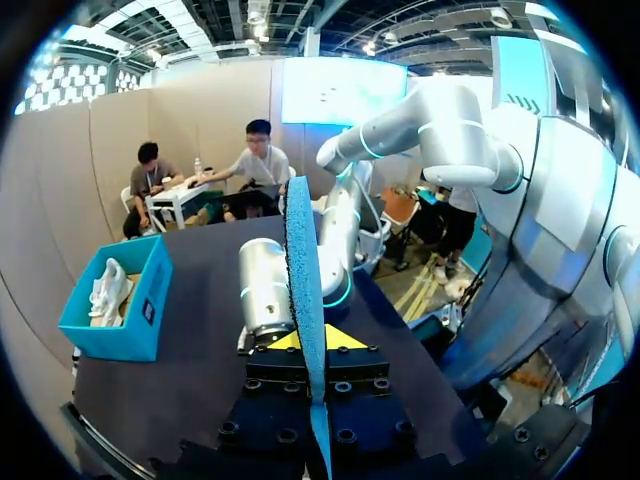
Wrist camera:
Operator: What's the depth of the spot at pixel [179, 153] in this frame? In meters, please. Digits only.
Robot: 1.77
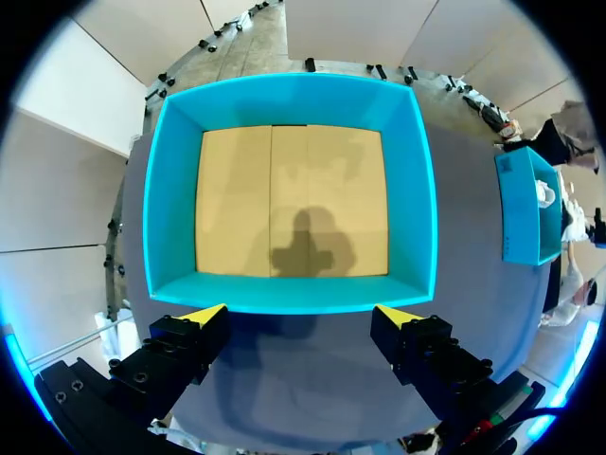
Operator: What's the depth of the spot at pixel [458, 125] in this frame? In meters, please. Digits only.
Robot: 1.18
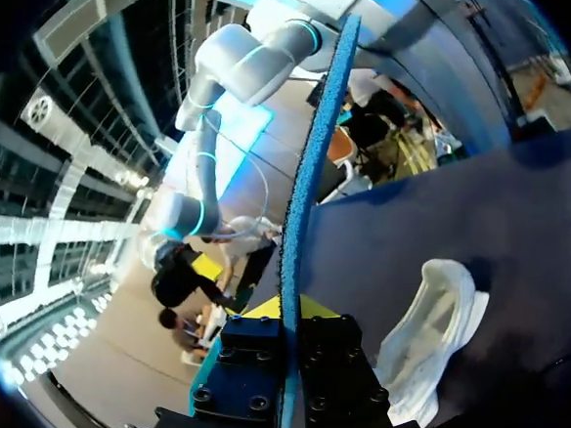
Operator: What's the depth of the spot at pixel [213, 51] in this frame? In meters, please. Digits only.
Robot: 0.28
